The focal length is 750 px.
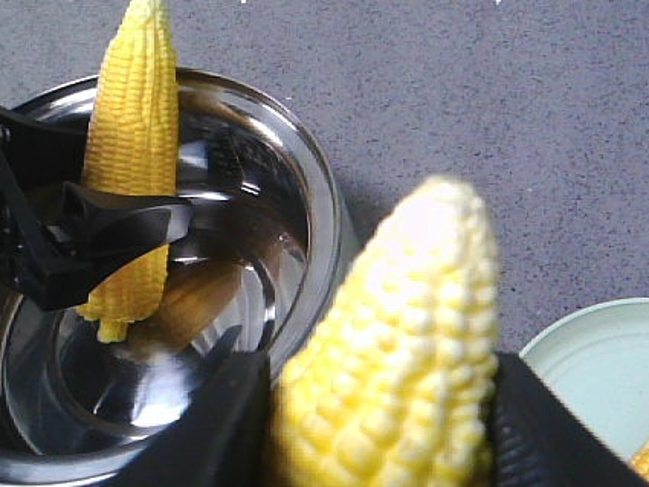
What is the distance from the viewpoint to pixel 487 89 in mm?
568

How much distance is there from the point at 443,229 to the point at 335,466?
35 millimetres

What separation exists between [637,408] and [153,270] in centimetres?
27.7

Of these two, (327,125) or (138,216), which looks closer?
(138,216)

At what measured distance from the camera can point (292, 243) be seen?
449 mm

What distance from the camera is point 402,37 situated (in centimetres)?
61.4

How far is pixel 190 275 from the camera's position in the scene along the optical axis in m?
0.48

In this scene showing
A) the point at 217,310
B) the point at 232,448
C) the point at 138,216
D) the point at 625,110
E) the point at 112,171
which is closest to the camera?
the point at 232,448

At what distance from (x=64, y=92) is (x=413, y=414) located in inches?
15.67

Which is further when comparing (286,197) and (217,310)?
(217,310)

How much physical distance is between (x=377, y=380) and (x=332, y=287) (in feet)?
0.83

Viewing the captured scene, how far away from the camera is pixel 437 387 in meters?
0.10

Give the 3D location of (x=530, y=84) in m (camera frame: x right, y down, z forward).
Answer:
(0.156, -0.121, 0.563)

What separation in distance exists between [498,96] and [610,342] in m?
0.21

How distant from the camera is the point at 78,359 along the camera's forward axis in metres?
0.46

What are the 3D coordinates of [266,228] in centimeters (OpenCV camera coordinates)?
(-3.5, -0.9, 46.4)

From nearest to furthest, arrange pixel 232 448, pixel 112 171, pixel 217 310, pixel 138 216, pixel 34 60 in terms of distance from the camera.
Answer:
pixel 232 448, pixel 138 216, pixel 112 171, pixel 217 310, pixel 34 60

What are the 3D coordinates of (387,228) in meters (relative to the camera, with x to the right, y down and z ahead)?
(0.009, -0.002, 0.112)

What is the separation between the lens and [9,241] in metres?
0.34

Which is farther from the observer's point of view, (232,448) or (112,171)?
(112,171)

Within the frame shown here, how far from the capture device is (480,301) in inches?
4.09

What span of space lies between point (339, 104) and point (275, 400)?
491mm

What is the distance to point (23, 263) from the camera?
0.33m
